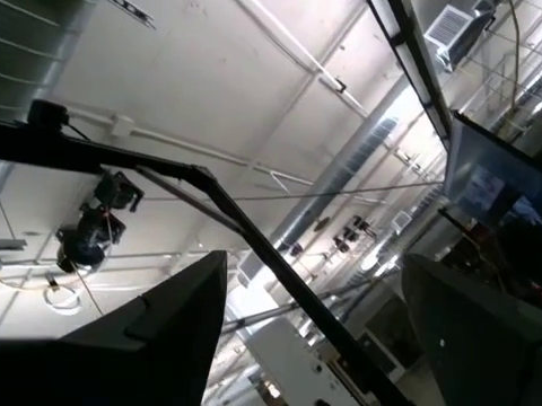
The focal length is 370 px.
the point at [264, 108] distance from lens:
2.99 m
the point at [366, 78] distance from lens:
3.61 m
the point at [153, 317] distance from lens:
0.07 m
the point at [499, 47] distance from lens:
4.74 m
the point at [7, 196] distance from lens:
2.16 m
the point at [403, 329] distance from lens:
5.01 m
